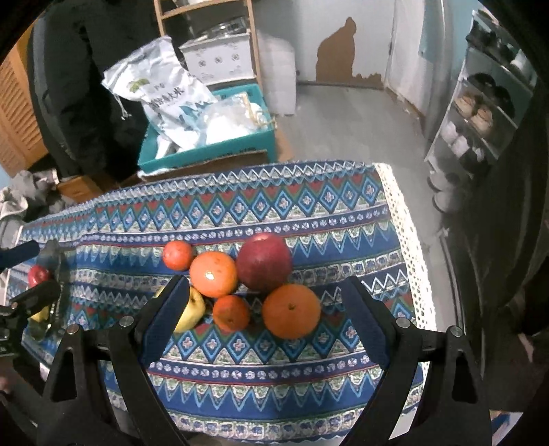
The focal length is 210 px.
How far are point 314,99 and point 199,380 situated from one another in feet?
4.731

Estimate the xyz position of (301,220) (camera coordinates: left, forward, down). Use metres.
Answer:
(-0.054, 0.318, -0.003)

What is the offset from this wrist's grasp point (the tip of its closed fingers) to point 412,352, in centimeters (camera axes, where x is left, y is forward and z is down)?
(-5.0, -7.9, 0.9)

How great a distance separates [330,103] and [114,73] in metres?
1.202

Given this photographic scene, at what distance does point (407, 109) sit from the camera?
109.5cm

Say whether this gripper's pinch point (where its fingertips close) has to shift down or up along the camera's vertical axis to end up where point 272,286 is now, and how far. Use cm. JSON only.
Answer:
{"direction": "down", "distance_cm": 3.7}

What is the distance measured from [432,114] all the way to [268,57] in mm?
954

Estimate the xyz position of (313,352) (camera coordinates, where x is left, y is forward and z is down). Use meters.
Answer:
(-0.059, 0.221, 0.161)

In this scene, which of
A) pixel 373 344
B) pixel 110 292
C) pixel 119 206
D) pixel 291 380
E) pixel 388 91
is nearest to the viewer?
pixel 373 344

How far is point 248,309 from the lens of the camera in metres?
0.236

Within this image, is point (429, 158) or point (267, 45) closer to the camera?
point (267, 45)

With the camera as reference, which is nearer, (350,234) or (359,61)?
(350,234)

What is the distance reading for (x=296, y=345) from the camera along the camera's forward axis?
22.9cm

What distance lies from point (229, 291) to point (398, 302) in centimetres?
22.2

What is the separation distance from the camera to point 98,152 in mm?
498

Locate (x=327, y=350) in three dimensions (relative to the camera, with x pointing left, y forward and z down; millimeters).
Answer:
(-77, 219, 158)

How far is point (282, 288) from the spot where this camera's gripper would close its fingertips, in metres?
0.108

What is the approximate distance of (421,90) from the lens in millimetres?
922

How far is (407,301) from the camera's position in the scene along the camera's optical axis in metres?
0.220

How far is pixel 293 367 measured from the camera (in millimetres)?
212

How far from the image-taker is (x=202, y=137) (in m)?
0.486

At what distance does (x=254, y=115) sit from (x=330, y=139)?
2.159ft

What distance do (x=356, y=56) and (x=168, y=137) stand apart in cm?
142.7

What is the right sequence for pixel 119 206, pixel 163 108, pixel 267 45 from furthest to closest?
1. pixel 267 45
2. pixel 163 108
3. pixel 119 206

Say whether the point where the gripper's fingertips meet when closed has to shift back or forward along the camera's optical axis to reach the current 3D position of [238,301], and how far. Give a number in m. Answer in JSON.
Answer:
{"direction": "forward", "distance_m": 0.108}

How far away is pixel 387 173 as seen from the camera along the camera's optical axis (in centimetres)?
31.5
